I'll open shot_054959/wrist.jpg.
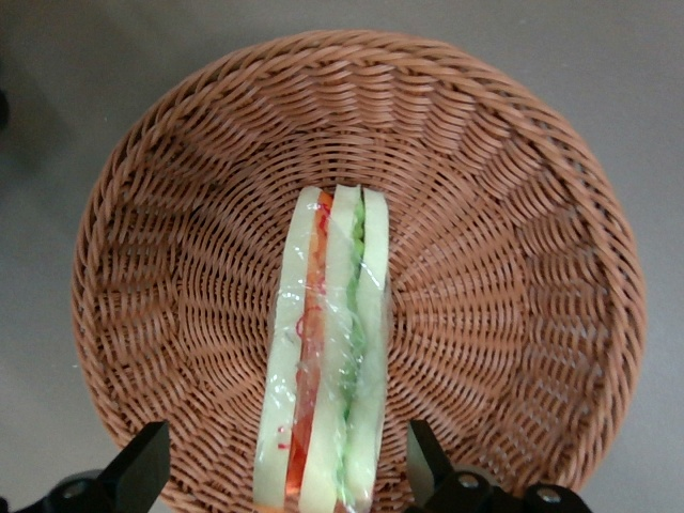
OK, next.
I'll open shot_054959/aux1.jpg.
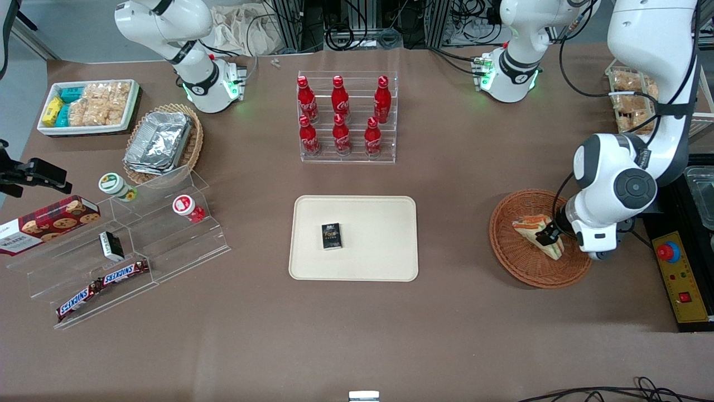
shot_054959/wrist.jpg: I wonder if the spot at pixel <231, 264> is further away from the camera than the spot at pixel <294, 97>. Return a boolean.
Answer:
true
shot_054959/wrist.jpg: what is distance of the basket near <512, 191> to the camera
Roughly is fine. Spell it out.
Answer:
twenty-three centimetres
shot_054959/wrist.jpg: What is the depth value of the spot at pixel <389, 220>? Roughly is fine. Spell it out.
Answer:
twenty-four centimetres
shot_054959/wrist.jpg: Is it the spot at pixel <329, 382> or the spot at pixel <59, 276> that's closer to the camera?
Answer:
the spot at pixel <329, 382>
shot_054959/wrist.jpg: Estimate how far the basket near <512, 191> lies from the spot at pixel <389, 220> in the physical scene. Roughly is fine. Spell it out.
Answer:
seven centimetres
